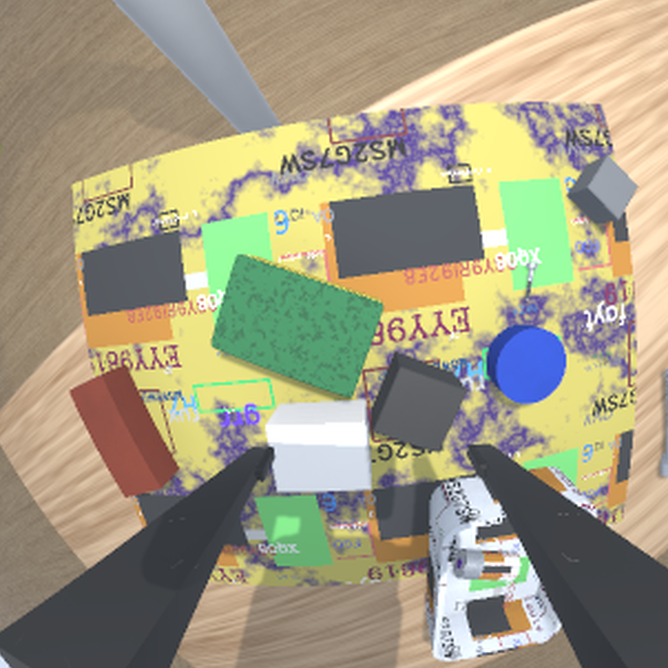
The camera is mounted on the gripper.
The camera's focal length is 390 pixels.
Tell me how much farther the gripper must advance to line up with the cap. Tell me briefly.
Around 112 mm forward.
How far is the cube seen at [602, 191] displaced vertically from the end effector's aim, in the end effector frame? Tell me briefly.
116 mm up relative to the gripper axis.
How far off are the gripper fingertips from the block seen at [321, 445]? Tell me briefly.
Around 104 mm, I'd say.
